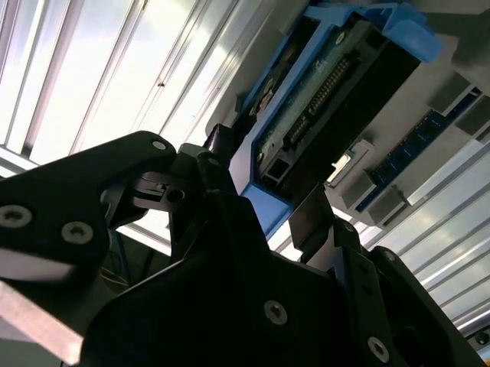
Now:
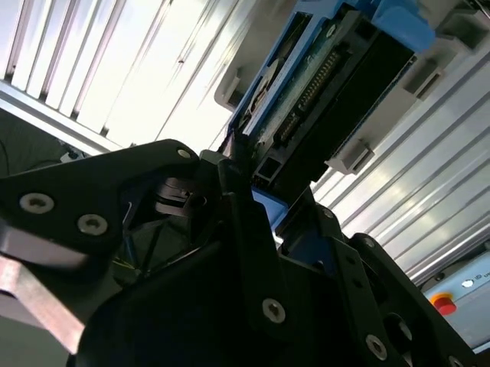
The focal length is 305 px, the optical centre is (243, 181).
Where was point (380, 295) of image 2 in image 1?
on the gripper
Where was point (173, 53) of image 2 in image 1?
[150, 74]
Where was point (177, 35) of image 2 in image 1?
[153, 50]
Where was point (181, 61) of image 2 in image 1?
[161, 84]
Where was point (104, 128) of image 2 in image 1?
hidden
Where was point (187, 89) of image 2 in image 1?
[171, 119]
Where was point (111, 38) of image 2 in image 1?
[65, 56]
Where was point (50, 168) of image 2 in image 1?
on the gripper
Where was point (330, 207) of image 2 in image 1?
hidden
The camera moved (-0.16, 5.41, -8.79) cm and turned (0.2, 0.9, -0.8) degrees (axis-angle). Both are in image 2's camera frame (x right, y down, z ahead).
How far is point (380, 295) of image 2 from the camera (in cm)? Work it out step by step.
Same point in image 1: it moves with the camera, so can't triangulate
Estimated depth ≈ 10.5 cm
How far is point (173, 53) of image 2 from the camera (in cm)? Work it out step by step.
Same point in image 1: (150, 74)
Lens distortion: small
Corrected for the turn = (150, 74) rotated by (-0.2, -0.9, 0.8) degrees = (146, 73)
Shift in x = 146 − 173 = -27 px
Pixels from centre = 146 − 243 = -97 px
Depth = (focal length × move right − pixels from centre × move ahead) / shift = (305 × (-0.16) − (-97) × (-8.79)) / (-27) = (-48.8 − 852.63) / (-27) = -901.43 / (-27) = 33.4 cm
